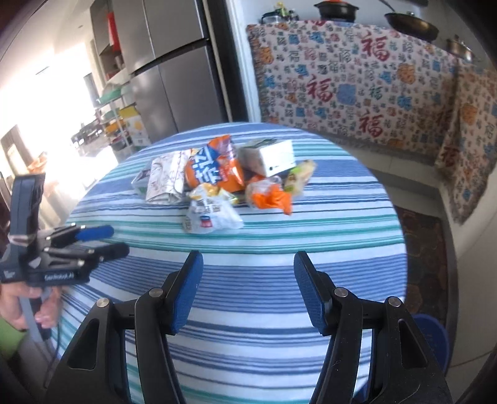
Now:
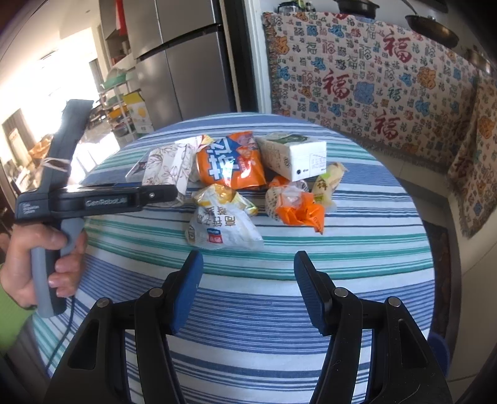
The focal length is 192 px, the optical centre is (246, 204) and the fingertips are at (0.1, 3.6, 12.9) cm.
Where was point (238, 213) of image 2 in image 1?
[222, 202]
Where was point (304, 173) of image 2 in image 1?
[275, 169]
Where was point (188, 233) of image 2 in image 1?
[185, 224]
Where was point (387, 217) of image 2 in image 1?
[356, 202]
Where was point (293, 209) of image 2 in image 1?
[263, 195]
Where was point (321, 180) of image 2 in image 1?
[292, 174]
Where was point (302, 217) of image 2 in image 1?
[270, 202]
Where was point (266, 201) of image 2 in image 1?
[246, 194]
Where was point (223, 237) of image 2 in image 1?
[212, 222]
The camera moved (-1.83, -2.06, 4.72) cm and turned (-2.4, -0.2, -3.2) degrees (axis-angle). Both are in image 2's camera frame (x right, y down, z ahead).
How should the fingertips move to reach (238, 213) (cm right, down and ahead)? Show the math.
Same point in image 1: (222, 202)
Lens distortion: small
Corrected for the turn = (222, 202) rotated by (2.4, 0.2, 3.2) degrees = (223, 193)
Shift in y = 193 - 213 = -20 px
Pixels from centre = 193 - 204 = -11 px
Depth = (focal length * move down - pixels from centre * move ahead) / shift = (192 * (-2.06) - (-11) * 4.72) / (-20) = (-395.52 - (-51.92)) / (-20) = -343.6 / (-20) = 17.2 cm
Right of the camera = (x - centre x) * depth / focal length = (238 - 246) * 17.2 / 192 = -0.7 cm
Down from the camera = (y - centre y) * depth / focal length = (213 - 204) * 17.2 / 192 = 0.8 cm
From the fingertips = (right, down, depth) - fingertips = (-0.7, 0.8, 17.2) - (0.1, 3.6, 12.9) = (-0.8, -2.8, 4.3) cm
Would the fingertips close on that exact spot? no
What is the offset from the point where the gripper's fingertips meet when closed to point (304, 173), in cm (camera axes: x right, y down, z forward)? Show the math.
Same point in image 1: (275, 169)
Lens distortion: small
Corrected for the turn = (275, 169) rotated by (2.4, 0.2, 3.2) degrees = (278, 162)
Shift in x = 278 - 304 = -26 px
Pixels from centre = 278 - 246 = 32 px
Depth = (focal length * move right - pixels from centre * move ahead) / shift = (192 * (-1.83) - 32 * 4.72) / (-26) = (-351.36 - 151.04) / (-26) = -502.4 / (-26) = 19.3 cm
Right of the camera ~ 6.1 cm
Down from the camera ~ -3.3 cm
From the fingertips = (right, down, depth) - fingertips = (6.1, -3.3, 19.3) - (0.1, 3.6, 12.9) = (6.0, -6.9, 6.4) cm
Would the fingertips close on that exact spot? no
